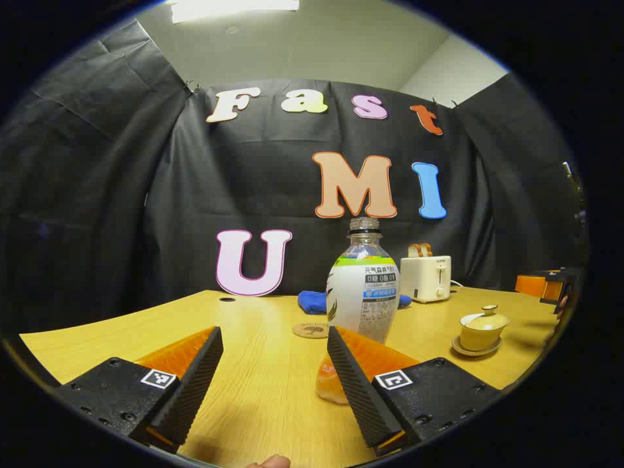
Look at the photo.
(1) 7 centimeters — is the counter located at (264, 383) closer than that to the camera?
Solution: No.
(2) How far does the camera sit from the surface at (407, 108)? Answer in centimetres. Reply in plain English.
Solution: From the viewpoint of this photo, the surface at (407, 108) is 96.4 centimeters away.
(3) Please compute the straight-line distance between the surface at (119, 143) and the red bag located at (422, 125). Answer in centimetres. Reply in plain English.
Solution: I can't spot any red bag.
